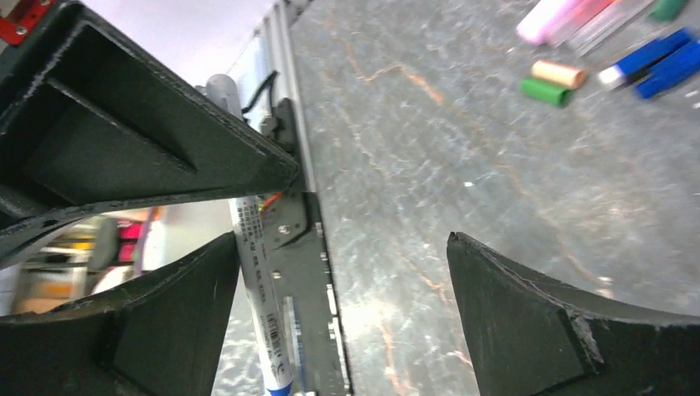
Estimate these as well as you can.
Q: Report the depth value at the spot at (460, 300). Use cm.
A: Its depth is about 13.4cm.
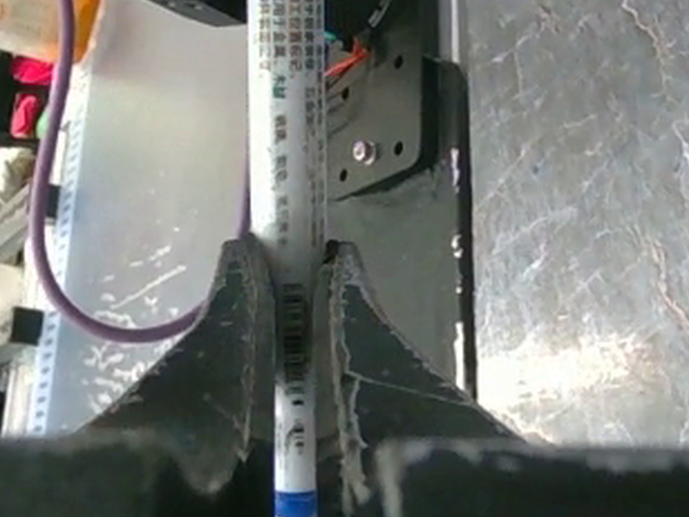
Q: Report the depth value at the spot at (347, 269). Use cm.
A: Its depth is about 12.8cm.
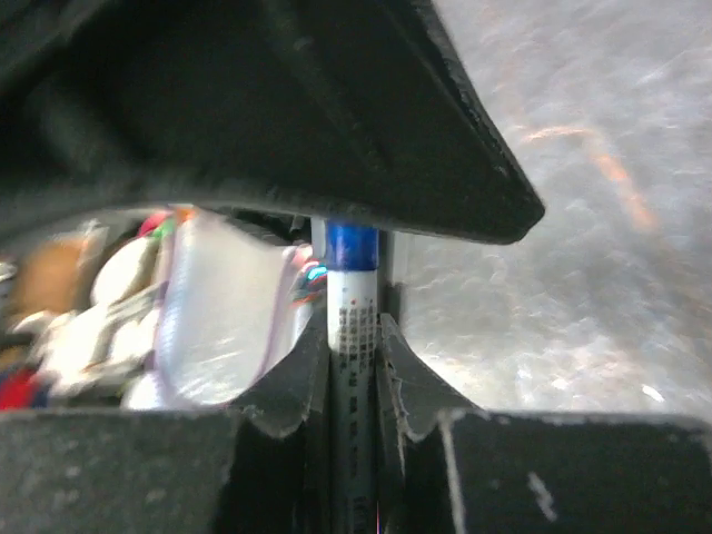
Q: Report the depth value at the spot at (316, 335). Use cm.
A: Its depth is about 11.9cm.
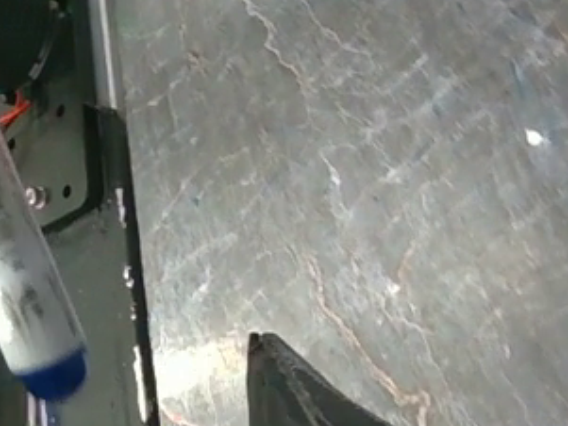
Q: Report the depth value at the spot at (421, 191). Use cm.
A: Its depth is about 25.6cm.
